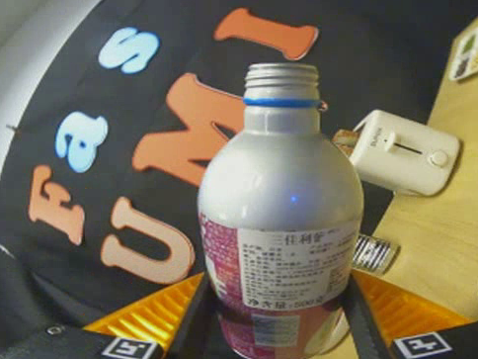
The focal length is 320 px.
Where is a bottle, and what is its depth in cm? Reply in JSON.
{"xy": [278, 192], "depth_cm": 9.7}
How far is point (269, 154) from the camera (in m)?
0.10
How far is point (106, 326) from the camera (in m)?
0.09
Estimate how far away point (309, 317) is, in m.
0.11
